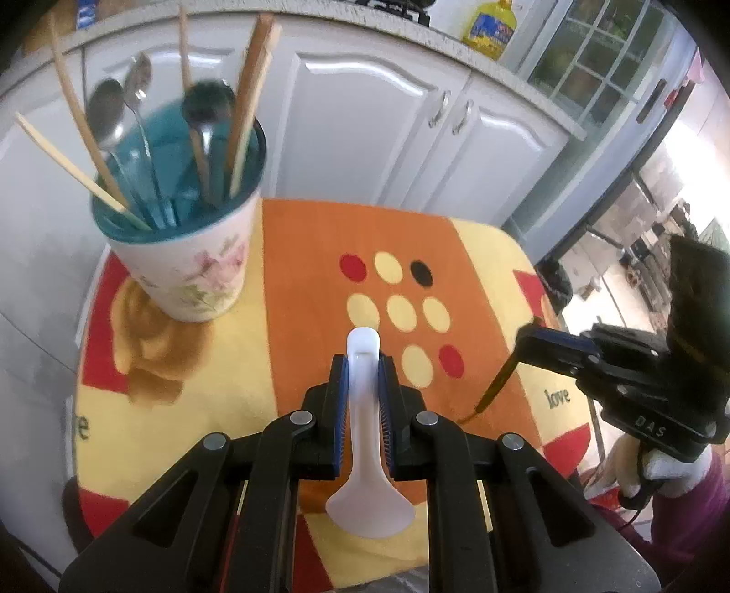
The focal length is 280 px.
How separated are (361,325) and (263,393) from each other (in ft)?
0.350

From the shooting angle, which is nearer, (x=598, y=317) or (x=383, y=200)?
(x=383, y=200)

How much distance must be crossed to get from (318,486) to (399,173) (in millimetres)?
734

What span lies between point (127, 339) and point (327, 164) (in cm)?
61.6

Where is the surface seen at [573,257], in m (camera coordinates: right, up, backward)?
(1.637, 0.317, -1.699)

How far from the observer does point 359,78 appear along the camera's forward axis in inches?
18.05

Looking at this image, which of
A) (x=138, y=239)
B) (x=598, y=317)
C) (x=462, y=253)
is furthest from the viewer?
(x=598, y=317)

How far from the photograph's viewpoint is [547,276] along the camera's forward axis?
0.953 m

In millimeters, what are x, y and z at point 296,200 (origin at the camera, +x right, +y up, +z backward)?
(-78, 118, -318)

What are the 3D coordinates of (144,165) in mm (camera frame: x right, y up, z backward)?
(-161, 99, -145)

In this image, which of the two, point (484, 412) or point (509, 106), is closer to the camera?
point (484, 412)

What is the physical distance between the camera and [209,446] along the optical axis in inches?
2.47

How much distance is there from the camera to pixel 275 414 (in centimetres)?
19.0

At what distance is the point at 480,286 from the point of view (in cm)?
33.7

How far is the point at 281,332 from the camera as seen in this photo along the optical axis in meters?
0.228

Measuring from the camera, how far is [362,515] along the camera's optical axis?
13.8cm

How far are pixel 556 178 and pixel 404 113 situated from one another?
617 mm

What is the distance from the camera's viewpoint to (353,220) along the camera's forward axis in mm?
329

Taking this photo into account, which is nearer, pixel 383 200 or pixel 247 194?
pixel 247 194

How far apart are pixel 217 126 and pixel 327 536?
0.306 m

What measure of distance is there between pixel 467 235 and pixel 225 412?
0.378m

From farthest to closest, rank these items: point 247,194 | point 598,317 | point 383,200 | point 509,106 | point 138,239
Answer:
point 598,317
point 383,200
point 509,106
point 247,194
point 138,239

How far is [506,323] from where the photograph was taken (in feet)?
1.041
